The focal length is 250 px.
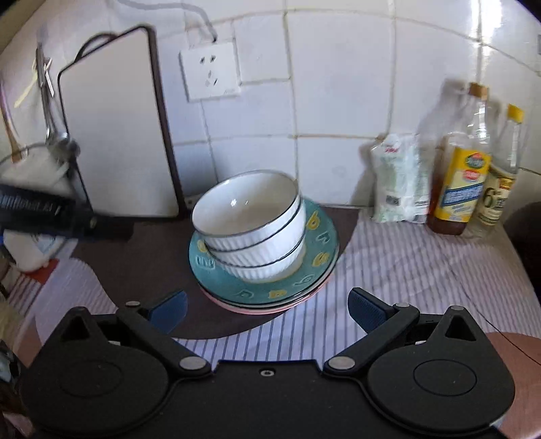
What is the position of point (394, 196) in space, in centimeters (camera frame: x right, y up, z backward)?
(19.7, 6.2, -35.4)

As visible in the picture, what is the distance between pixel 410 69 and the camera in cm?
26.3

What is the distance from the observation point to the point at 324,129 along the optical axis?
36.2 centimetres

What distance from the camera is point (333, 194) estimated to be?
1.424 ft

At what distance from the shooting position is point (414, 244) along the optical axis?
1.152ft

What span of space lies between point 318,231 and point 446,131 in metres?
0.275

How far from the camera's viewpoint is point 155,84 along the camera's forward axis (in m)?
0.314

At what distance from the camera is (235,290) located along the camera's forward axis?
28.0cm

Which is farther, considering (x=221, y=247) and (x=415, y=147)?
(x=415, y=147)

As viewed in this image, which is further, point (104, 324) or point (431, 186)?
point (431, 186)

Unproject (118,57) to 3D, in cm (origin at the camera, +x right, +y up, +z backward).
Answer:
(-25.1, 30.2, -28.6)

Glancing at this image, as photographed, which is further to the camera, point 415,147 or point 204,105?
point 204,105

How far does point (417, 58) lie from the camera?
0.248 meters

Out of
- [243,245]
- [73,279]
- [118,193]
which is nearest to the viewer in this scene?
[243,245]

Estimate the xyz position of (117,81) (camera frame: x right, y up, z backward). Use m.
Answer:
(-0.257, 0.266, -0.312)

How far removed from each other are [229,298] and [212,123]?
29.0cm

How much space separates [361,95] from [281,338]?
0.347 meters

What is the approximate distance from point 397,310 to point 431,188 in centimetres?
36.7

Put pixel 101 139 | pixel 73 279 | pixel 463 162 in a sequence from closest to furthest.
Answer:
pixel 463 162, pixel 73 279, pixel 101 139

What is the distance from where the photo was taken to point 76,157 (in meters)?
0.415

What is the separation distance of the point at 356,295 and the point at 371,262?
0.236 meters

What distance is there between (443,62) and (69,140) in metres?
0.696

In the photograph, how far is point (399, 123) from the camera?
0.325 metres
